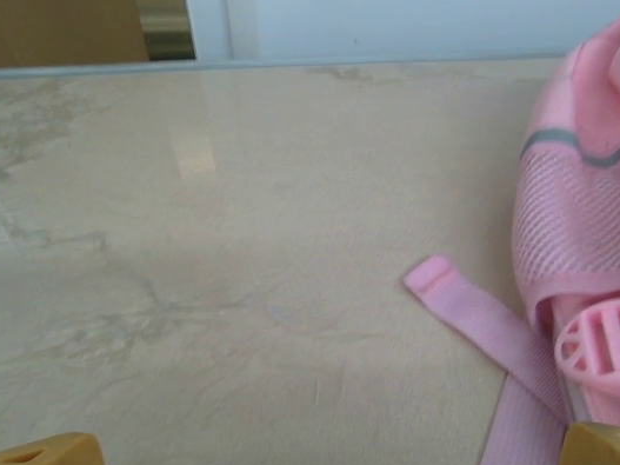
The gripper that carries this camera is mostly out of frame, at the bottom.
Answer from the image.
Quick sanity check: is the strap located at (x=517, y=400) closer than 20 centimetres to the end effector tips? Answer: yes
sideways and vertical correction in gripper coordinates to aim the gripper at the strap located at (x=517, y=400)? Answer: right by 7.7 centimetres, down by 5.3 centimetres
